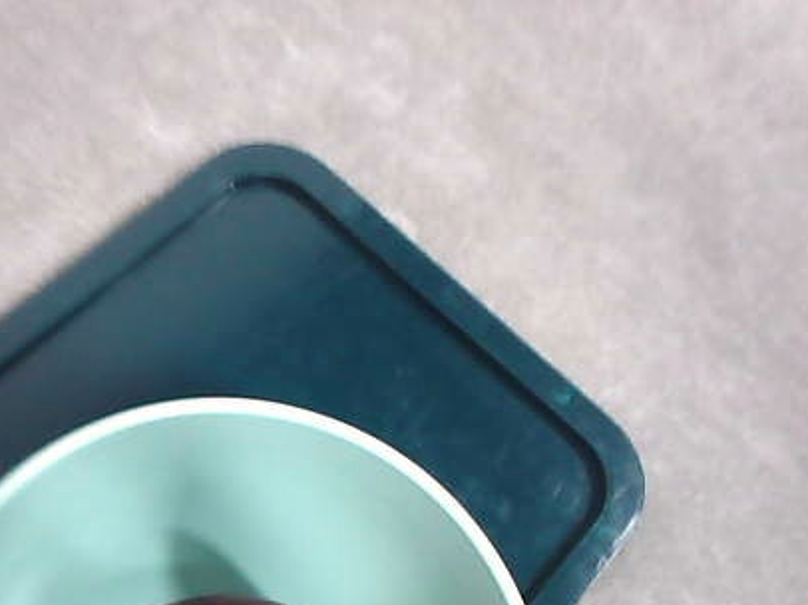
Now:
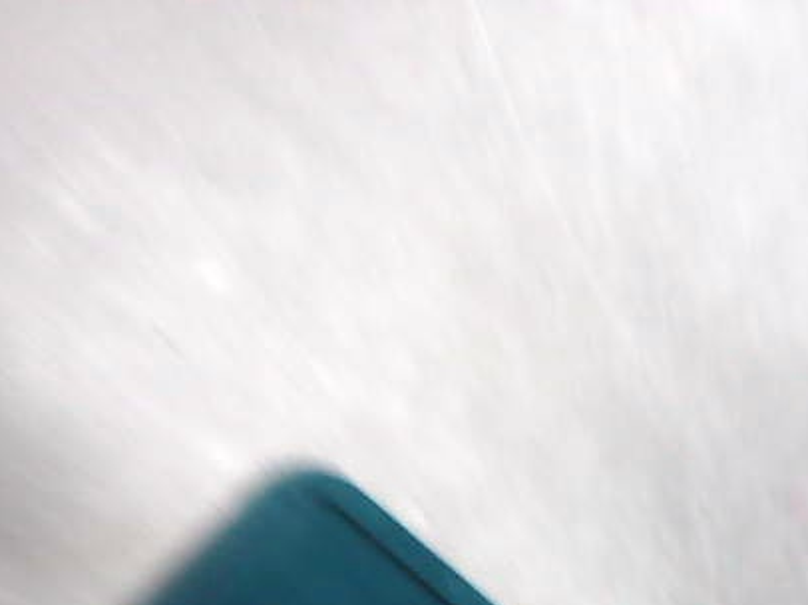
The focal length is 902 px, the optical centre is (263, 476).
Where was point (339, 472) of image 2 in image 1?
[314, 158]
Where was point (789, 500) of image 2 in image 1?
out of view
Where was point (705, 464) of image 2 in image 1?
[745, 191]
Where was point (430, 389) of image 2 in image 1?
[427, 79]
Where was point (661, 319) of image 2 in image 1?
[697, 30]
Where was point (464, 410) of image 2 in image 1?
[467, 107]
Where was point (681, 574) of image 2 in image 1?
[717, 308]
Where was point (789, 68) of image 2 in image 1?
out of view
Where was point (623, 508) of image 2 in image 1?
[652, 231]
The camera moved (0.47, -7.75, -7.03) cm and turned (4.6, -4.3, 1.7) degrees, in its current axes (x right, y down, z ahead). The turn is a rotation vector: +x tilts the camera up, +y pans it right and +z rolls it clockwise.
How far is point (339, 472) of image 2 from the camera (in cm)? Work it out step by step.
Same point in image 1: (314, 158)
Lens distortion: small
Without the rotation = (314, 158) rotated by (-4.6, 4.3, -1.7) degrees = (372, 233)
Disparity in y = 233 - 472 = -239 px
Pixels from centre = 233 - 476 = -243 px
Depth = (focal length × move down - pixels from centre × move ahead) / disparity = (902 × (-7.75) - (-243) × (-7.03)) / (-239) = (-6990.5 - 1708.29) / (-239) = -8698.79 / (-239) = 36.4 cm
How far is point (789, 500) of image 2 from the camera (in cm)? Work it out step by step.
Same point in image 1: out of view, so can't triangulate
Estimated depth ≈ 38.9 cm
